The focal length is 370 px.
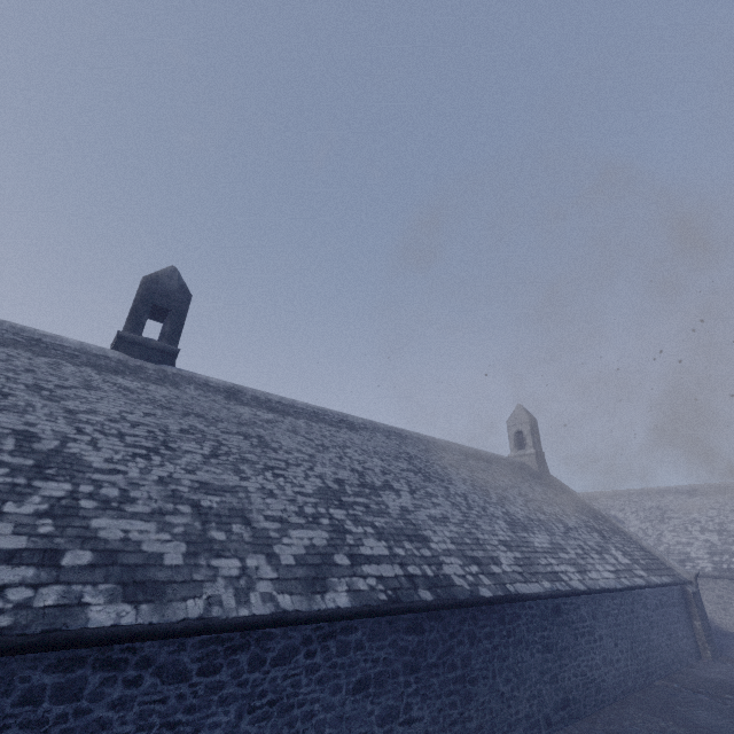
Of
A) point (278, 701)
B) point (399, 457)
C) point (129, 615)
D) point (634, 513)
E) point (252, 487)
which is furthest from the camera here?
point (634, 513)

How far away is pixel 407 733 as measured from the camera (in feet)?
21.6

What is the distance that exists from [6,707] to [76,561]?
1.49 m

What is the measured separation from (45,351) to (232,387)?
17.1 ft

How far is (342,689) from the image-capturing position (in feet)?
20.1

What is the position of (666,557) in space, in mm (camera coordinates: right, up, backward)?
(14824, -9439, -18141)

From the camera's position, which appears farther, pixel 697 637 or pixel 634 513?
pixel 634 513

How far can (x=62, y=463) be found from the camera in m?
6.55

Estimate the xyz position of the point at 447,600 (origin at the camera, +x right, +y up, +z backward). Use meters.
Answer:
(1.74, -5.02, -7.90)

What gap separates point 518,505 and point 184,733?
46.5 ft

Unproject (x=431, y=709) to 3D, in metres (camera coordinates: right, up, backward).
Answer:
(1.24, -6.56, -7.03)

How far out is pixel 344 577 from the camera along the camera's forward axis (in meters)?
7.14

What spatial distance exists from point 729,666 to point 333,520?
1836 cm

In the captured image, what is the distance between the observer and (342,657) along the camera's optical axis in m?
6.30

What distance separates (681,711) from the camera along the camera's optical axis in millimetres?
10266

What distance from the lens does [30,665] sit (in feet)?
13.5

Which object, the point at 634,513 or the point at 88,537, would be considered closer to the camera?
the point at 88,537

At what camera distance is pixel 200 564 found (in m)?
5.91

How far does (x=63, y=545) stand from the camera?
517 centimetres

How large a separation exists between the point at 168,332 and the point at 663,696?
64.5ft

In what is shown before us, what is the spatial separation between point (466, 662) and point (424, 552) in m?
2.26

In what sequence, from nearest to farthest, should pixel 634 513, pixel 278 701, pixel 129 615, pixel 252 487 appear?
1. pixel 129 615
2. pixel 278 701
3. pixel 252 487
4. pixel 634 513

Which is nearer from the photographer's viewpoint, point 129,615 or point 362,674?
point 129,615
